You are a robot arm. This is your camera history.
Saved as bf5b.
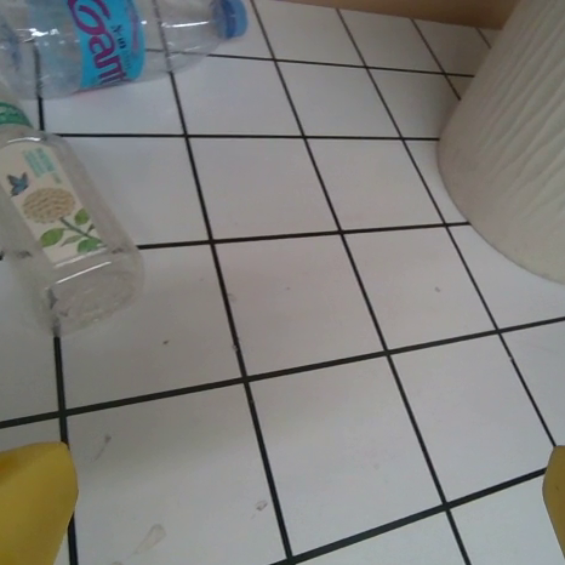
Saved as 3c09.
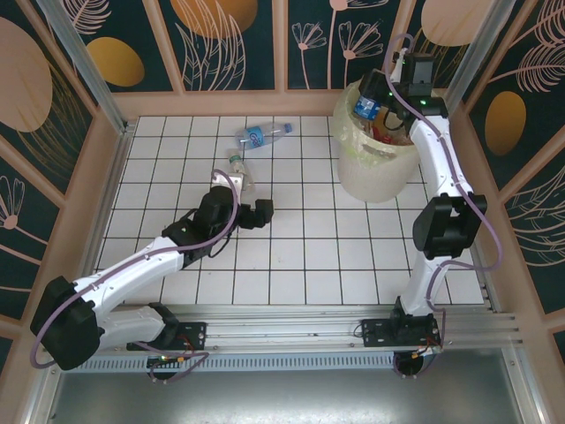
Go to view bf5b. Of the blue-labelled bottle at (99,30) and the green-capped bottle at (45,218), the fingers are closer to the green-capped bottle.
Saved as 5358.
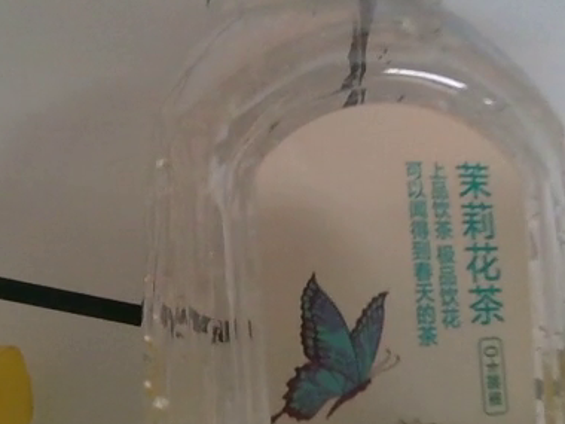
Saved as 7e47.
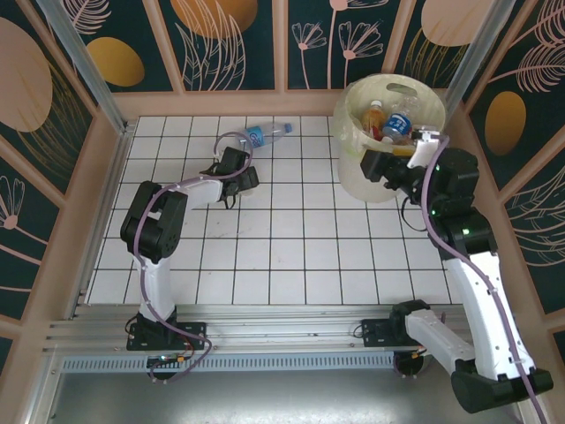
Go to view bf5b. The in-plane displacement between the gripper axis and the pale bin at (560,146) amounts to 17.0 centimeters right and 1.9 centimeters up.
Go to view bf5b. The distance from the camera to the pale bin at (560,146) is 32.0 centimeters.
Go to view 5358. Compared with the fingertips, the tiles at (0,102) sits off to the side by 5.8 centimeters left.
